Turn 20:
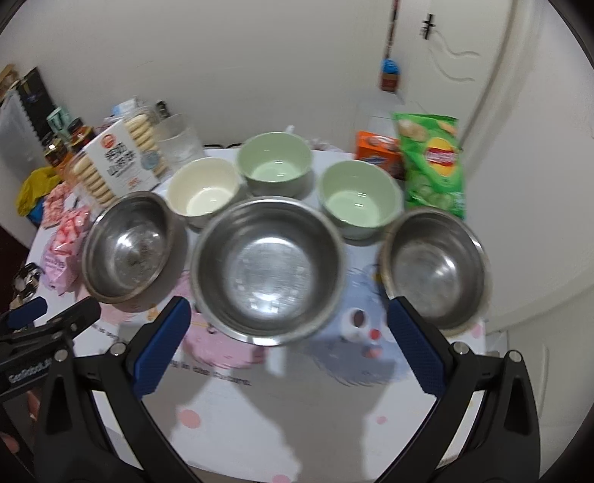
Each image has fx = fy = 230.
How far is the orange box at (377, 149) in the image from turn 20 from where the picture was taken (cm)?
34.8 cm
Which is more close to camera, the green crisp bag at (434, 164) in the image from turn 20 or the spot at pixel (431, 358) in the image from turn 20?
the spot at pixel (431, 358) in the image from turn 20
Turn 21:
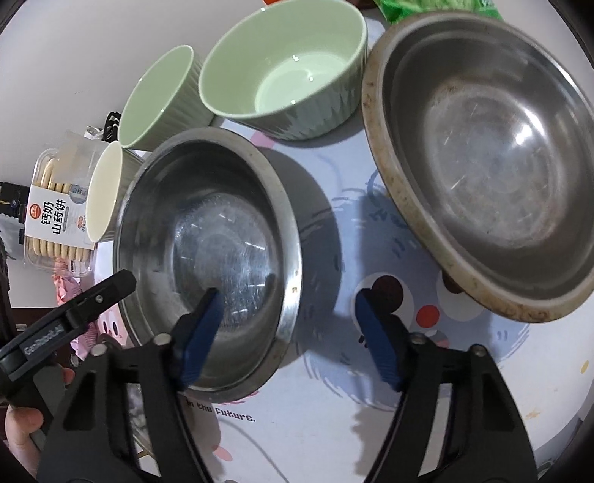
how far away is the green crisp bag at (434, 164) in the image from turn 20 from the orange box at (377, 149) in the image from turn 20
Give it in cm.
9.9 cm
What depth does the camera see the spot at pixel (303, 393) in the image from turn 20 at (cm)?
23.2 cm
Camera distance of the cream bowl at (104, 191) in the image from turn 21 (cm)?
21.4 cm
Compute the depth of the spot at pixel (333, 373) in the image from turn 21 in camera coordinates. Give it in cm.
13.8 cm
